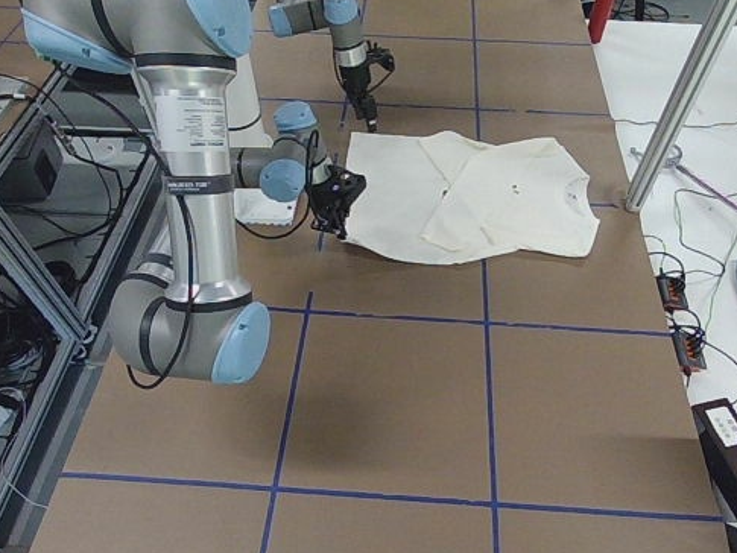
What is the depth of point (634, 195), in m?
1.40
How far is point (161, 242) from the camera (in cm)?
88.6
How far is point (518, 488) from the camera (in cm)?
102.6
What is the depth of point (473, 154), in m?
1.55
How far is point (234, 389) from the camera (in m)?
1.14
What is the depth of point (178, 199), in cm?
69.4
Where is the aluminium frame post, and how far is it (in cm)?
(730, 3), 102.5 cm
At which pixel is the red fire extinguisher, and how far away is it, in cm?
(599, 20), 206.1 cm
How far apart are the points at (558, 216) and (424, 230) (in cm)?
34.8
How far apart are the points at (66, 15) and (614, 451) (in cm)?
107.8
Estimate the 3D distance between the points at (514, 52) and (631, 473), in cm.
146.5
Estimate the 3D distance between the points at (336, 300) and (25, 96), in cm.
130.6
